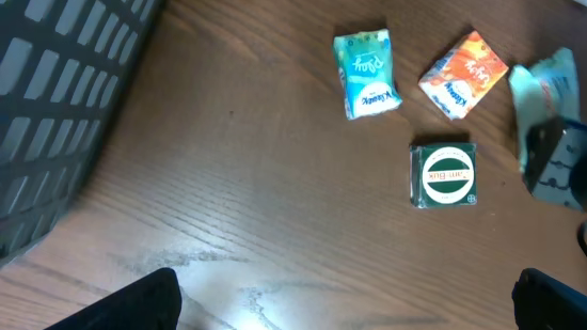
### How much further along its pointing direction must the tool tip go to reach the level of the dark-green box at (x=442, y=161)? Report lengths in meters.
approx. 0.238 metres

### Identify whether the dark-green box at (x=442, y=161) is left or right of the gripper in the image.
right

